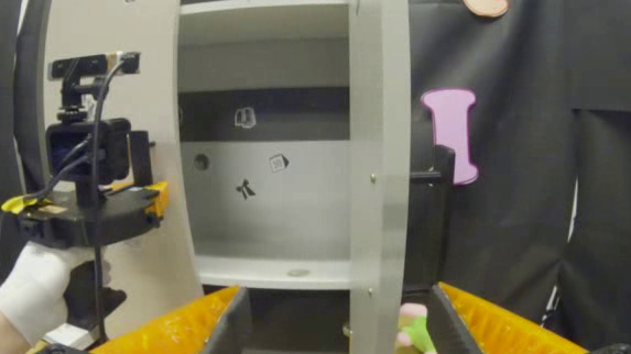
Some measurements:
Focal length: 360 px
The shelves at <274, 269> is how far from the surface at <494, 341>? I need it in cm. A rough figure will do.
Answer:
53 centimetres
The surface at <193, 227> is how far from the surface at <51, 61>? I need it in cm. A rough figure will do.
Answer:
57 centimetres
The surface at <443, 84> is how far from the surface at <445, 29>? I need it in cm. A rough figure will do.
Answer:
19 centimetres
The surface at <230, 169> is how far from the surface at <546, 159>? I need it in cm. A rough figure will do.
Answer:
94 centimetres
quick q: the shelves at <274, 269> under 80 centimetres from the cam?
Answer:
yep
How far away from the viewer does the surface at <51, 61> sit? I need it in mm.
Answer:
418 millimetres
